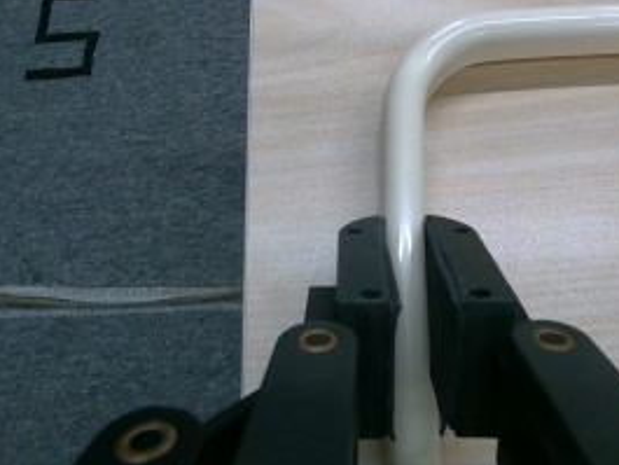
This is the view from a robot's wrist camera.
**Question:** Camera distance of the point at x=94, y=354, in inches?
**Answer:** About 30.0 inches from the camera.

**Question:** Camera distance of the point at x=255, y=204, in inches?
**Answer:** About 4.9 inches from the camera.

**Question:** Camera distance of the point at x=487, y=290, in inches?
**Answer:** About 3.0 inches from the camera.

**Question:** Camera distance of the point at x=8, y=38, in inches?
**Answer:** About 38.4 inches from the camera.

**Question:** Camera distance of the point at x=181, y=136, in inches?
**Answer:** About 34.2 inches from the camera.

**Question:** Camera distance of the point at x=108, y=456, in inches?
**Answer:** About 2.2 inches from the camera.

